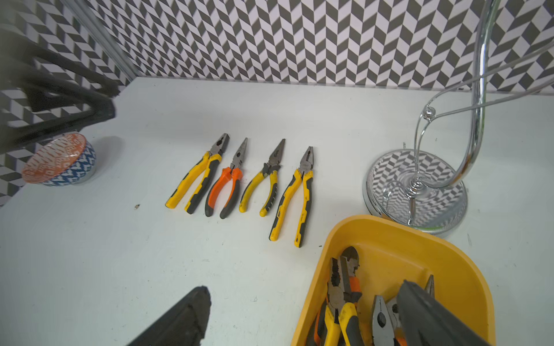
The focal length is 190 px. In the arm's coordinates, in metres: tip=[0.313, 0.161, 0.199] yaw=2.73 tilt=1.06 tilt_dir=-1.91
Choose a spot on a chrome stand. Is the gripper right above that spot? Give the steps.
Chrome stand: pixel (414, 189)
Going straight down, the gripper lands at: (307, 306)
Error right in the picture ≈ 0.161 m
Error up in the picture ≈ 0.141 m
Picture right, in the arm's axes = (cos(yaw), sin(yaw)) = (cos(2.73), sin(2.73)) = (-0.916, 0.400)
Picture up, in the arm's axes = (-sin(yaw), cos(yaw)) = (-0.400, -0.916)
Move = error right × picture right + error up × picture up = 0.161 × (-0.916, 0.400) + 0.141 × (-0.400, -0.916) = (-0.204, -0.065) m
New position = tip + move = (0.313, 0.161) + (-0.204, -0.065) = (0.109, 0.096) m
Length of the move = √((-0.204)² + (-0.065)²) = 0.214 m
Lined up (within 0.02 m)? 0.214 ≥ 0.02, so no
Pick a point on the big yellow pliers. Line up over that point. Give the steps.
Big yellow pliers: pixel (303, 173)
Going straight down, the gripper lands at: (307, 306)
Error right in the picture ≈ -0.001 m
Error up in the picture ≈ 0.190 m
Picture right, in the arm's axes = (cos(yaw), sin(yaw)) = (cos(2.73), sin(2.73)) = (-0.916, 0.400)
Picture up, in the arm's axes = (-sin(yaw), cos(yaw)) = (-0.400, -0.916)
Move = error right × picture right + error up × picture up = -0.001 × (-0.916, 0.400) + 0.190 × (-0.400, -0.916) = (-0.075, -0.174) m
New position = tip + move = (0.313, 0.161) + (-0.075, -0.174) = (0.238, -0.013) m
Length of the move = √((-0.075)² + (-0.174)²) = 0.189 m
Lined up to begin with (within 0.02 m)? 0.189 ≥ 0.02, so no
